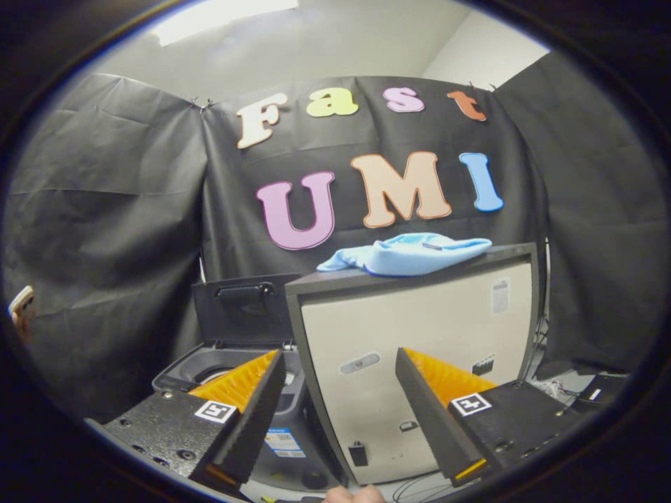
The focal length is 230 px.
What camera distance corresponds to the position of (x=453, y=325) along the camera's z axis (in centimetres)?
24.6

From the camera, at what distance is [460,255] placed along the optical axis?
22.3 cm

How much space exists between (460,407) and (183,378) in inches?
23.10

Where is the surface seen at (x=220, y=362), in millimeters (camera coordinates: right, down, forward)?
(-337, 363, 531)

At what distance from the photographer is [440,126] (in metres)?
0.75

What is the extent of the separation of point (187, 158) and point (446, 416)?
1.04 metres

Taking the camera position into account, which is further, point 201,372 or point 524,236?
point 524,236

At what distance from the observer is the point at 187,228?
696mm

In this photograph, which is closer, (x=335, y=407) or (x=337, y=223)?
(x=335, y=407)

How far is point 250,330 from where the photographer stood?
55.6 centimetres

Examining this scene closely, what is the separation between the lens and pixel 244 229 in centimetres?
81.9

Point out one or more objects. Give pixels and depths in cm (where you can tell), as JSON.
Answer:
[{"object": "pale ceiling", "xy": [336, 49]}, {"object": "beige cabinet", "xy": [420, 344], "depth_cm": 24.8}, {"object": "washing machine", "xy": [217, 369], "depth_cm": 52.0}, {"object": "light blue garment", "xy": [409, 252], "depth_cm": 22.3}]

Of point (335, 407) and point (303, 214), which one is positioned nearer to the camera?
point (335, 407)

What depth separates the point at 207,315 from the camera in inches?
22.18

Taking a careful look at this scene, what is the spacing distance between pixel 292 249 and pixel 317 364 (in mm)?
592

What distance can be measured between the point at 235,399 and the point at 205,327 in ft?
2.06

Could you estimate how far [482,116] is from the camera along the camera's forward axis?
737mm

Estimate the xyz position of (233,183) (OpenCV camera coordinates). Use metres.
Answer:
(-0.400, -0.311, 0.806)
